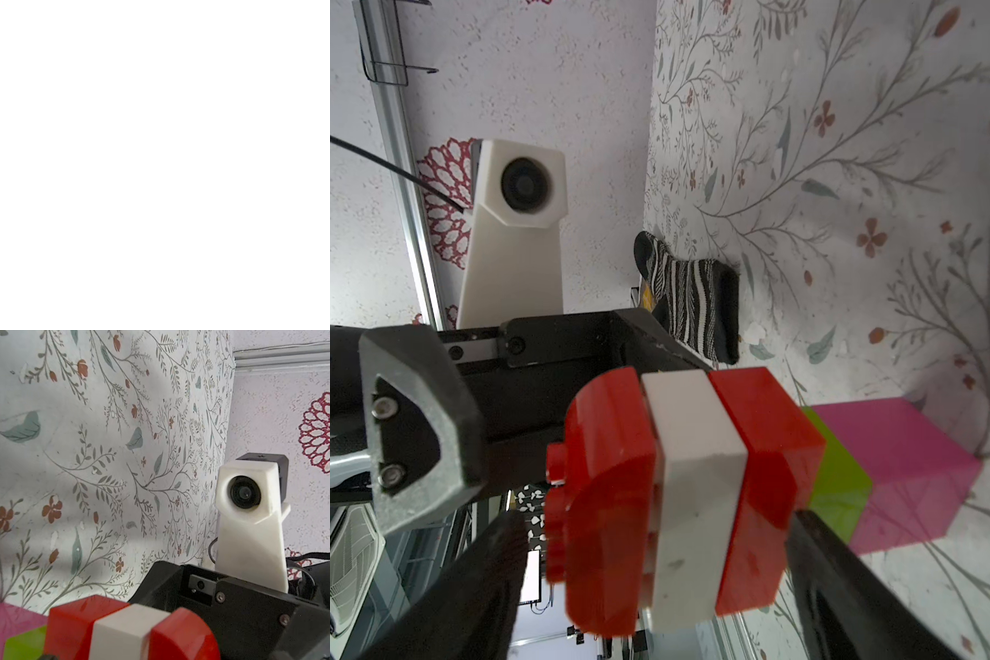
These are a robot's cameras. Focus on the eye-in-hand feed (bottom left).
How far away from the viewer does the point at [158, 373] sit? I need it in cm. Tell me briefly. That's 31.8 centimeters.
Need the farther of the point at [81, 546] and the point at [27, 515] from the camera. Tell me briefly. I think the point at [81, 546].
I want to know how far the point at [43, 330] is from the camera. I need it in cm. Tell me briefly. Looks like 16.8 centimeters.
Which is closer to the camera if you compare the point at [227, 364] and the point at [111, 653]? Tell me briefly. Going with the point at [111, 653].
